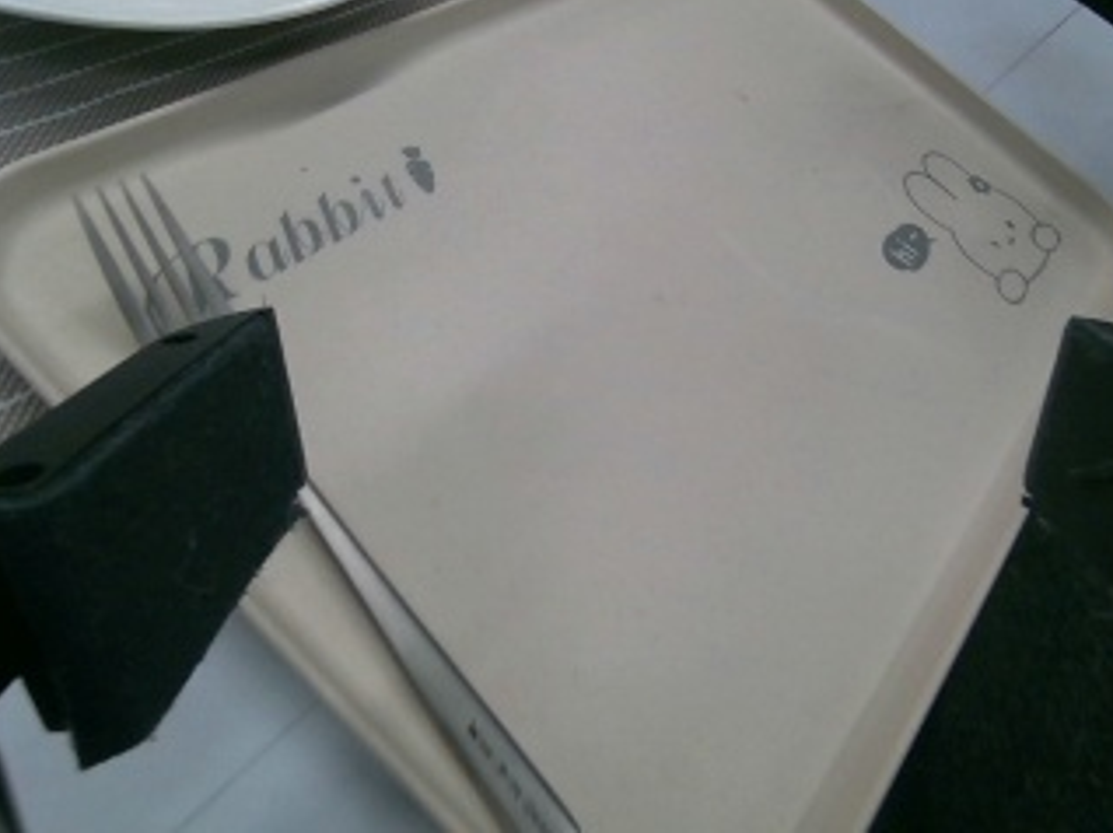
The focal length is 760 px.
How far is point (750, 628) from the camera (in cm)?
20.7
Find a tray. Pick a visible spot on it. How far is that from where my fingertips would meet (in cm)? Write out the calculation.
Where the fingertips would meet: pixel (646, 380), depth ≈ 10.8 cm
Tray: pixel (659, 309), depth ≈ 25.1 cm
Forward = object depth − fingertip depth = 25.1 − 10.8 = 14.3 cm
Right of the fingertips ≈ 1.1 cm
Down from the fingertips ≈ -3.0 cm
Total distance = √(forward² + right² + down²) = √(14.3² + 1.1² + (-3.0)²) = 14.7 cm
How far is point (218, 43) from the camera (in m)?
0.253
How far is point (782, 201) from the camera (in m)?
0.296
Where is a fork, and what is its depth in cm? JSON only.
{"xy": [152, 257], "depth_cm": 20.6}
